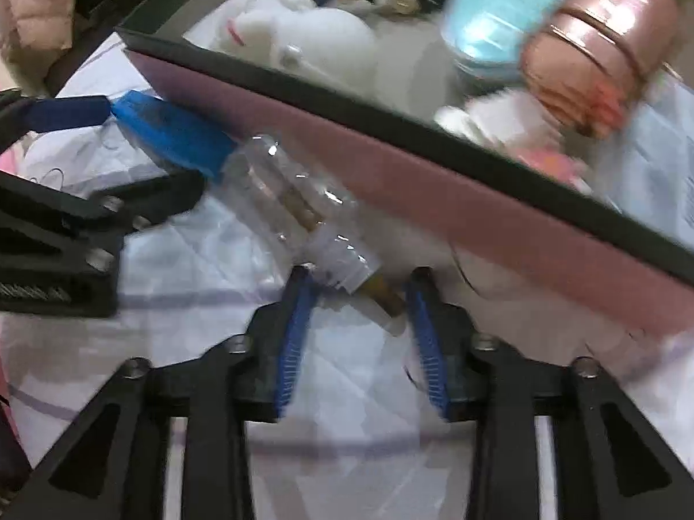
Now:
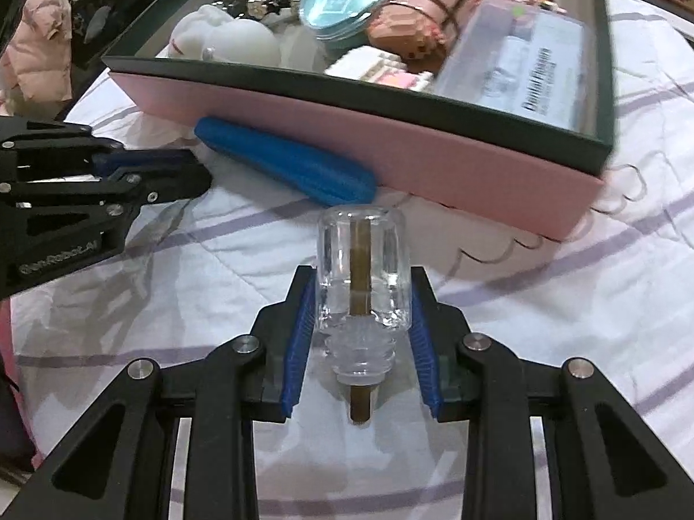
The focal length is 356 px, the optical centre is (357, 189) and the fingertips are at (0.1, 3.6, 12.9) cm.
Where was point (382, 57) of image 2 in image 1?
[544, 120]
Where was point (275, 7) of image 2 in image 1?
out of view
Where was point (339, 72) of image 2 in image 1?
[484, 126]
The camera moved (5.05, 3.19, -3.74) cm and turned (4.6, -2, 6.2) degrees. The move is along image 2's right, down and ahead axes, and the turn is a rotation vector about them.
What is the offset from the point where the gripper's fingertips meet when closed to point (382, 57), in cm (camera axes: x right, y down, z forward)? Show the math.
Same point in image 1: (544, 120)
Lens distortion: too large to triangulate
Estimated depth ≈ 14.7 cm
Right of the camera ≈ 1.1 cm
Down from the camera ≈ -5.7 cm
From the fingertips = (right, down, depth) - fingertips = (1.1, -5.7, 14.7) - (0.1, 3.6, 12.9) = (1.0, -9.3, 1.8) cm
Would the fingertips close on that exact spot? no
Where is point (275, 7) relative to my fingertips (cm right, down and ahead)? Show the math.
Same point in image 1: out of view, so can't triangulate
Estimated depth ≈ 21.3 cm
Right of the camera ≈ -5.6 cm
Down from the camera ≈ -12.3 cm
From the fingertips = (right, down, depth) - fingertips = (-5.6, -12.3, 21.3) - (0.1, 3.6, 12.9) = (-5.7, -15.9, 8.4) cm
Would the fingertips close on that exact spot? no
